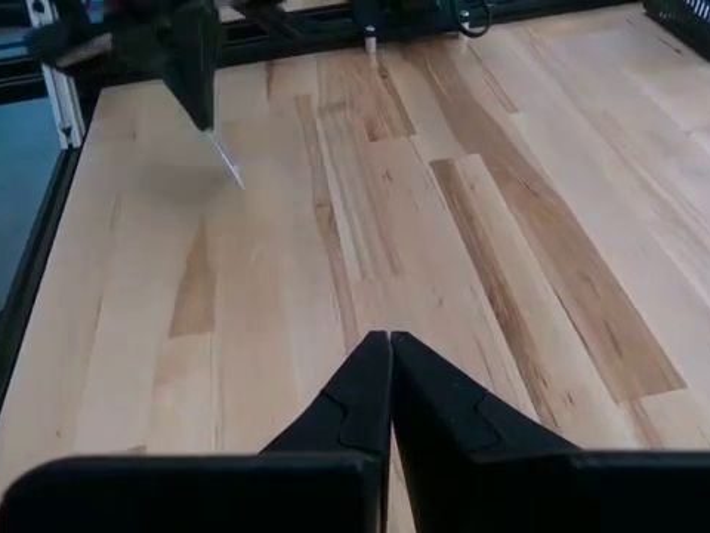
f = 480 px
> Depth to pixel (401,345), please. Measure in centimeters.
roughly 9.6 cm
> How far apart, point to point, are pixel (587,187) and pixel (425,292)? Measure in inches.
roughly 6.5 in
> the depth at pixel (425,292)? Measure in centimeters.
roughly 32.2 cm
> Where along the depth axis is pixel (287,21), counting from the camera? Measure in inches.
roughly 20.5 in
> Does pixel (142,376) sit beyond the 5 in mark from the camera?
yes
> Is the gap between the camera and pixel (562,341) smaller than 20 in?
yes
